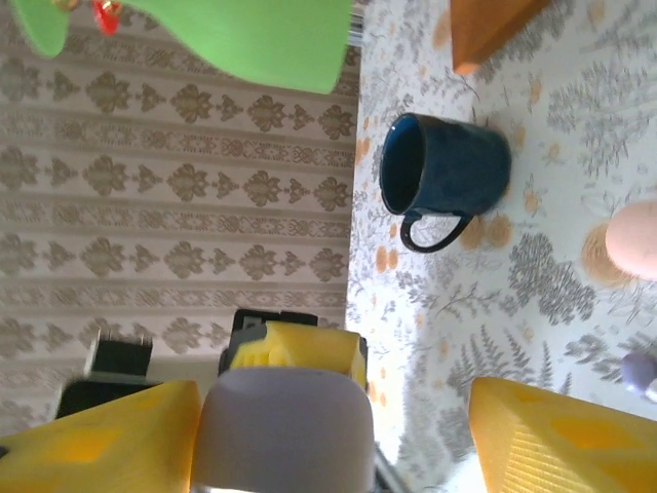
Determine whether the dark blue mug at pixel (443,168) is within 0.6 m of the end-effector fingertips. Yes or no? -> yes
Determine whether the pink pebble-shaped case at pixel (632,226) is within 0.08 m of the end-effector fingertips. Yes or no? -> no
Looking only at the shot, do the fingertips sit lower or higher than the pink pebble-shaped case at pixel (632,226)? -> lower
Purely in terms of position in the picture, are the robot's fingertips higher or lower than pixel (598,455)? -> higher
